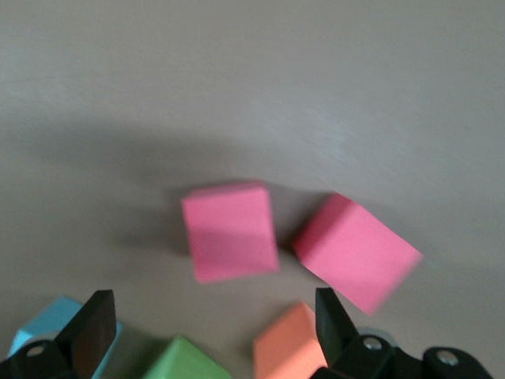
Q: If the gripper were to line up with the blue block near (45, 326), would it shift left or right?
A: left
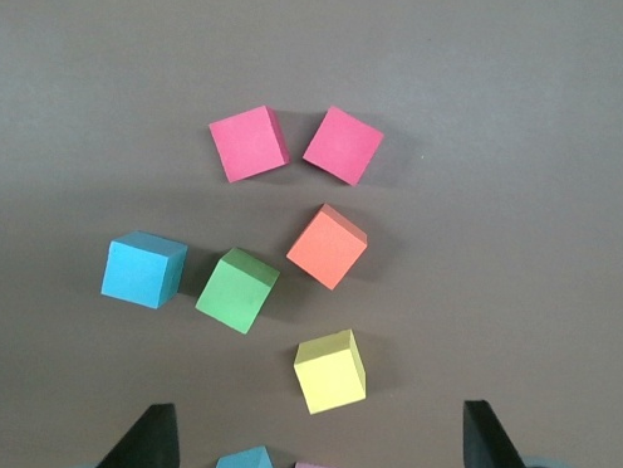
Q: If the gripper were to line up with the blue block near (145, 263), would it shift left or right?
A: left
